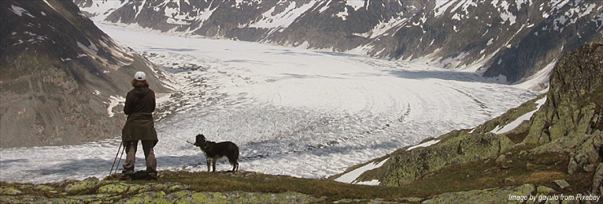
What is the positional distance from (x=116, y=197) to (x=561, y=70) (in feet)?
67.5

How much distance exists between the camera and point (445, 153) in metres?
22.2

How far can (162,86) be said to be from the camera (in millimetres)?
78125

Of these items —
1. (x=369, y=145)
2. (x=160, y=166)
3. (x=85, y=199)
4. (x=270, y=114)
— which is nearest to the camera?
(x=85, y=199)

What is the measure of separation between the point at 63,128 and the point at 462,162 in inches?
1864

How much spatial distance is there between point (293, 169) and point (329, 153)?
22.7 feet

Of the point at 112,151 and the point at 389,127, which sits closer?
the point at 112,151

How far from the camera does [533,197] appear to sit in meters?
9.97

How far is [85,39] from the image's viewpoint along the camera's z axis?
74688 millimetres

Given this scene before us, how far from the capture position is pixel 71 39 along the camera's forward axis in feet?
228

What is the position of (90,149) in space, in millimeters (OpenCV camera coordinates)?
(-22368, 5062, 48688)

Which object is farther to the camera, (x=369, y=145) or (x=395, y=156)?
(x=369, y=145)

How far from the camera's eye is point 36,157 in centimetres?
4403

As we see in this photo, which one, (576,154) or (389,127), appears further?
(389,127)

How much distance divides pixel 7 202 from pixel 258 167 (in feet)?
115

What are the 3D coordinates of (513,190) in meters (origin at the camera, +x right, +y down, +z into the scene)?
(4.82, 2.01, 10.41)

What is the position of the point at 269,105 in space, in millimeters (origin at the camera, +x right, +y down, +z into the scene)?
(-4910, 559, 69938)

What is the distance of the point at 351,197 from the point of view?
11.7 metres

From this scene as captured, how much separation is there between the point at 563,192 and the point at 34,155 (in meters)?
47.1

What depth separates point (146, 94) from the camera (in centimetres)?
1227

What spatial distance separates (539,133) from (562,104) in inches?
66.2

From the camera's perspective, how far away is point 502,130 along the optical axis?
28.1 m

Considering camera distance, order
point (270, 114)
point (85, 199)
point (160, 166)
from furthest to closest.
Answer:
point (270, 114), point (160, 166), point (85, 199)
